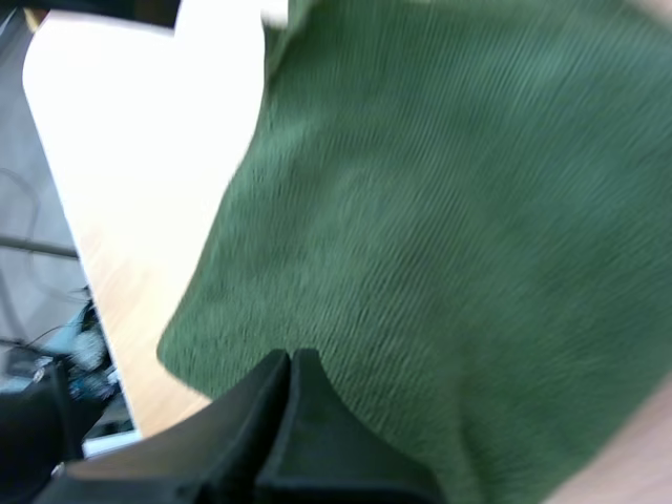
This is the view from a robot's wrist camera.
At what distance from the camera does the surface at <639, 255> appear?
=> 5.1in.
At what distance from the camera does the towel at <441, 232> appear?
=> 6.6in.
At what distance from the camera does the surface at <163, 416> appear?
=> 9.8in.
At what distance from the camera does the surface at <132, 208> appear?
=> 11.8in.
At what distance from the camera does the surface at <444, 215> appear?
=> 6.6in.
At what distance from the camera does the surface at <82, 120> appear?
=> 14.3in.
